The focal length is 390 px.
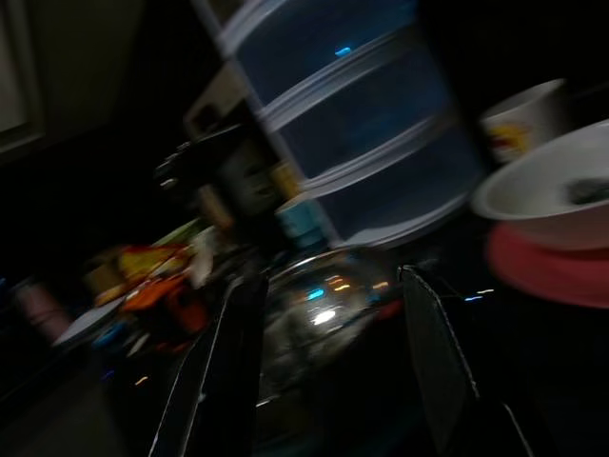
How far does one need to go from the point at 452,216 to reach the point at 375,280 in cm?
24.7

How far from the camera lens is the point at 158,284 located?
589 millimetres

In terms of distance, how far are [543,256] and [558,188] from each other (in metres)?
0.084

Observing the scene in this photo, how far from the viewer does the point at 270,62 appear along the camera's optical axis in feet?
1.674

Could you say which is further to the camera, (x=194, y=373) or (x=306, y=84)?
(x=306, y=84)

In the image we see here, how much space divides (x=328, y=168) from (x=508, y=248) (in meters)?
0.270

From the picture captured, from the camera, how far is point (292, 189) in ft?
2.468

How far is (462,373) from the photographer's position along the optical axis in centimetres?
6.8

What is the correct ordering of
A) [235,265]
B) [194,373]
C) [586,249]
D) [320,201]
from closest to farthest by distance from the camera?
[194,373] < [586,249] < [320,201] < [235,265]

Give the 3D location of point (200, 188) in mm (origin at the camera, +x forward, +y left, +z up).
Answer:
(704, 188, 62)

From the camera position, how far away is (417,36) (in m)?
0.437

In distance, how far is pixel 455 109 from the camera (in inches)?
18.02

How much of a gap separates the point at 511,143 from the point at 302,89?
0.804 feet

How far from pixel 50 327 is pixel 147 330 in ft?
2.558

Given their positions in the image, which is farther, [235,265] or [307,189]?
[235,265]

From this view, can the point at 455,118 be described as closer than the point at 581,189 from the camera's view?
No

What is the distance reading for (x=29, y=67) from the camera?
2.974 feet

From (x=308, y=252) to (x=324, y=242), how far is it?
0.102ft

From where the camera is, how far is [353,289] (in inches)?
10.27

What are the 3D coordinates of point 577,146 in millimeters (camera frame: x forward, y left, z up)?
(332, -236, 65)

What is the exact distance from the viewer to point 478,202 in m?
0.313

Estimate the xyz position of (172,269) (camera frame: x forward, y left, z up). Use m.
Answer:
(1.023, 0.346, -0.127)

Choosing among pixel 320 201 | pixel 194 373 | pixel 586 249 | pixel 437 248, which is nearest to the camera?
pixel 194 373
